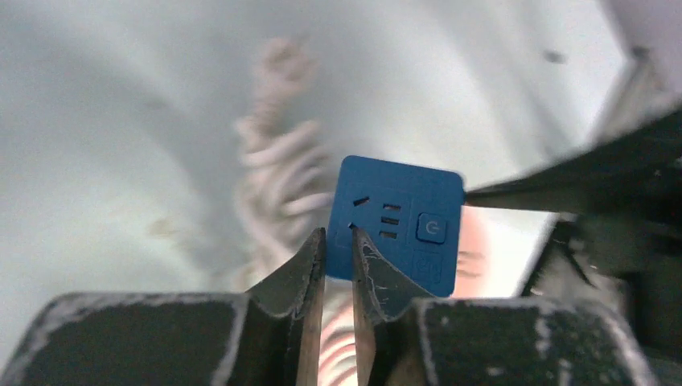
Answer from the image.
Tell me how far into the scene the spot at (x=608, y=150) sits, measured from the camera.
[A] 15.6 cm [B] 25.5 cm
[A] 15.6 cm
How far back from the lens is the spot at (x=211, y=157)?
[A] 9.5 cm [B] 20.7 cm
[B] 20.7 cm
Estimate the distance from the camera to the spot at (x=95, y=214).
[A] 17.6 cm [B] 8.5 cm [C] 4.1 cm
[A] 17.6 cm
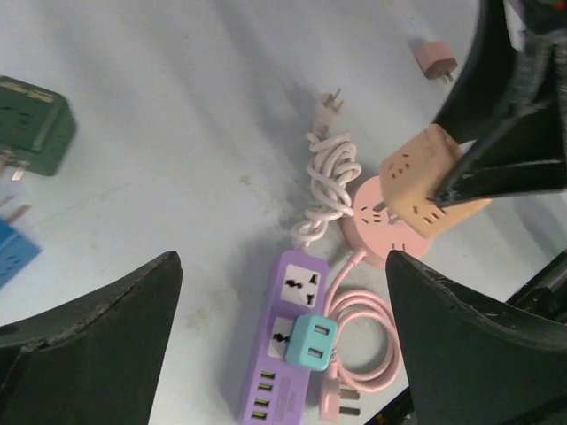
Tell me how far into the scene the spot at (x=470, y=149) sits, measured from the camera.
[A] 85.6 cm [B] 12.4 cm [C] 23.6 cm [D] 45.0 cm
[C] 23.6 cm
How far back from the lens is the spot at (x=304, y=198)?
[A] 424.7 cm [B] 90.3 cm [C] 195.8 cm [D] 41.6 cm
[D] 41.6 cm
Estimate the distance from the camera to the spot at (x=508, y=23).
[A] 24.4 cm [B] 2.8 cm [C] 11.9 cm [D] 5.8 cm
[A] 24.4 cm
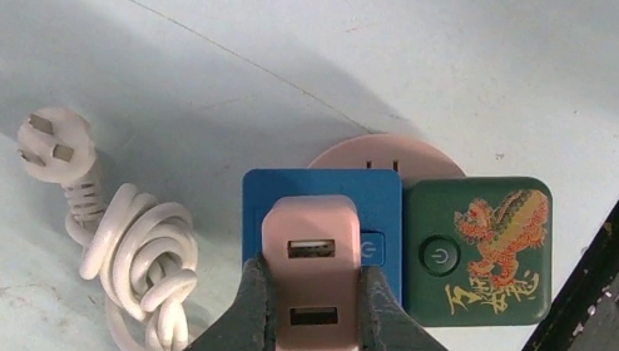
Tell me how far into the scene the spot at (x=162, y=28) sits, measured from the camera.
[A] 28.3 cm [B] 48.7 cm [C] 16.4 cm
[A] 28.3 cm
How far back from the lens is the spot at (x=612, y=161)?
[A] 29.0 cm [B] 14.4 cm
[A] 29.0 cm
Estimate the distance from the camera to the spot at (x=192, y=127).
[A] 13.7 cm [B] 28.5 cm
[B] 28.5 cm
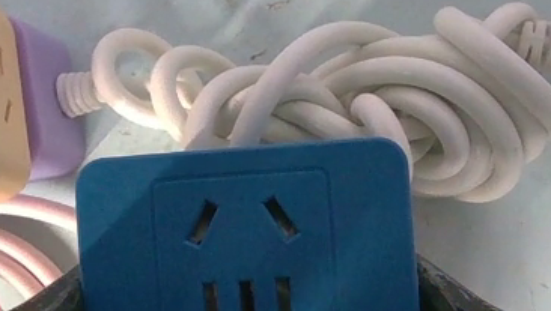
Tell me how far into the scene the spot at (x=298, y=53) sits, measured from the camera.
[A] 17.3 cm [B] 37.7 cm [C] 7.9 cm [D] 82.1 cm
[A] 17.3 cm
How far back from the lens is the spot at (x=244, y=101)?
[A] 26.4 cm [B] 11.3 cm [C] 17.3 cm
[C] 17.3 cm
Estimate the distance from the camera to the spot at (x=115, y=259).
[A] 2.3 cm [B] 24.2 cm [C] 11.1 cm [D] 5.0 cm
[C] 11.1 cm
